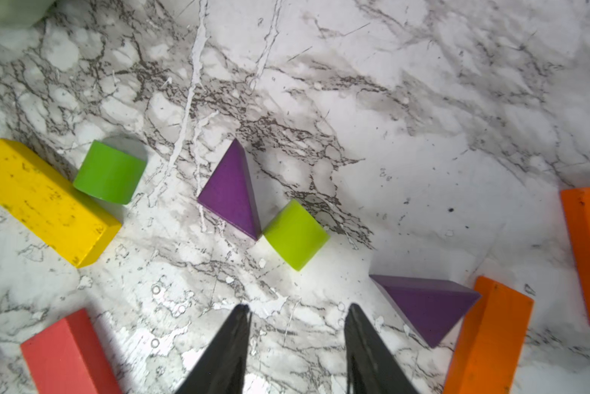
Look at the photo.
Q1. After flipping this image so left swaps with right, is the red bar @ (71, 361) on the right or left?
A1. right

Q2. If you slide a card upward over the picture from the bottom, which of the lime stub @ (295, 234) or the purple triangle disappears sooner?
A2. the purple triangle

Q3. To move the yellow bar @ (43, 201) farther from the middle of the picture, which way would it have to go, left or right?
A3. left

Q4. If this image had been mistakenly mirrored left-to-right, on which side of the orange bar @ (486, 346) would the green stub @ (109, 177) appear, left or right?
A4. right

